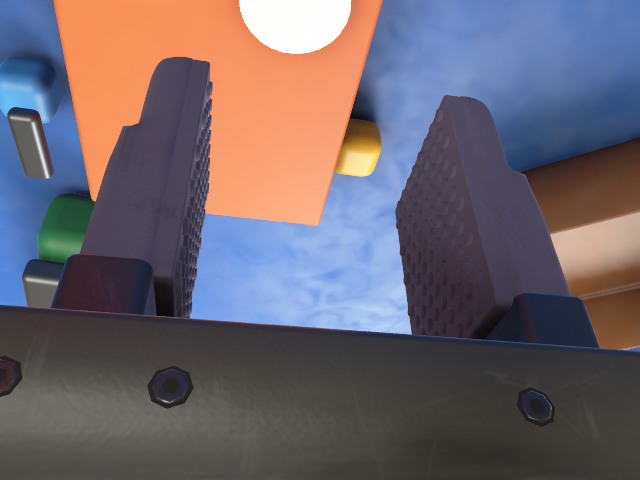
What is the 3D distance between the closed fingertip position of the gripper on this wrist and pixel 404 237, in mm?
31

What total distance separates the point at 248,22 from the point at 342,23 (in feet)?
0.11

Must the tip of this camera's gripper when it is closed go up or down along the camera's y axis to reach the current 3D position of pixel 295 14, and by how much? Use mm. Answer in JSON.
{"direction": "up", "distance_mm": 59}

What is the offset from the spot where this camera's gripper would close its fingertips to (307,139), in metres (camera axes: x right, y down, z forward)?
(-0.005, -0.026, 0.138)

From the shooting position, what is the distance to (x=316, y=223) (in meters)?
0.32

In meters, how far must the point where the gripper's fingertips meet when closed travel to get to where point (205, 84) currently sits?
0.03

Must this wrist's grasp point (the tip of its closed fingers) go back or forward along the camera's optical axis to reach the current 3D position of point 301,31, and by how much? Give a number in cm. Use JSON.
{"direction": "forward", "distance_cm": 7.9}

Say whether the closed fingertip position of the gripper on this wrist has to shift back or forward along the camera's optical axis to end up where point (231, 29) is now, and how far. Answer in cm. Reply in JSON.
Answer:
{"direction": "forward", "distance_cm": 9.3}

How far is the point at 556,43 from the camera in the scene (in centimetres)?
29.6

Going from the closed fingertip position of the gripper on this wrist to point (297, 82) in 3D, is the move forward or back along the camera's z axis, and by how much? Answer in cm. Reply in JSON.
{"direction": "forward", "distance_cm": 11.3}

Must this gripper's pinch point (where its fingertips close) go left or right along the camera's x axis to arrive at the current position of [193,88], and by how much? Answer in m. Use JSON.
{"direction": "left", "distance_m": 0.023}

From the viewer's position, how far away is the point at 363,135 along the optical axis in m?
0.32

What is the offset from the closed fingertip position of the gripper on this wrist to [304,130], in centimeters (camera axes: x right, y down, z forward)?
(-0.6, -2.9, 13.4)

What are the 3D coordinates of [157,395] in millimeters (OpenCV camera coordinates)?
(-18, 17, 61)

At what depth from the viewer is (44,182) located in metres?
0.37

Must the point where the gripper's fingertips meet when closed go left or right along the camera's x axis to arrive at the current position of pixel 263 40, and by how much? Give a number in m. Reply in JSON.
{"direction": "left", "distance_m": 0.020}

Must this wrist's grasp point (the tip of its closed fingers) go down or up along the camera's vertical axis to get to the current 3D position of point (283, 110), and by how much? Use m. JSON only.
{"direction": "up", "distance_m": 0.037}

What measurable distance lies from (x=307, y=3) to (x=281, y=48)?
2.1 centimetres

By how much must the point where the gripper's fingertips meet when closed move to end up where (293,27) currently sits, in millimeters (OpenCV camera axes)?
(-9, -56, 78)

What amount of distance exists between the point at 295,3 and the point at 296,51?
2.0 cm
